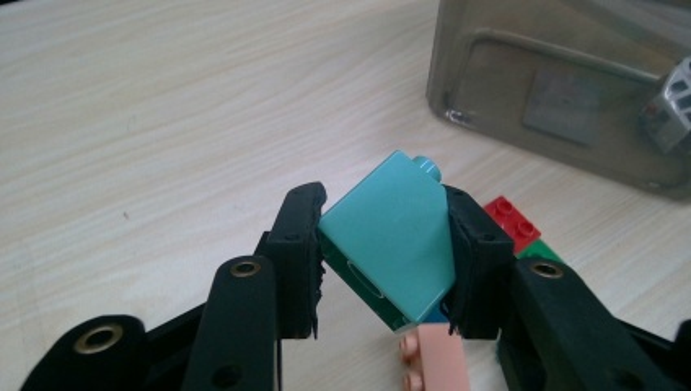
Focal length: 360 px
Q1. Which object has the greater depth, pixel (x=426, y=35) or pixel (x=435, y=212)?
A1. Pixel (x=426, y=35).

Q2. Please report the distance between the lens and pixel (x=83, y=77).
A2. Roughly 29.2 centimetres.

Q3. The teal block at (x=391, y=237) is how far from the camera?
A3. Roughly 9.0 centimetres.

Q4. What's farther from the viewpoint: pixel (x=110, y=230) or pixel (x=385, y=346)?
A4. Pixel (x=110, y=230).

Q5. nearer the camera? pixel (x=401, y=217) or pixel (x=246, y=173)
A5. Pixel (x=401, y=217).

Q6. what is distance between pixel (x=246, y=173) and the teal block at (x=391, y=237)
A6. Roughly 17.5 centimetres.

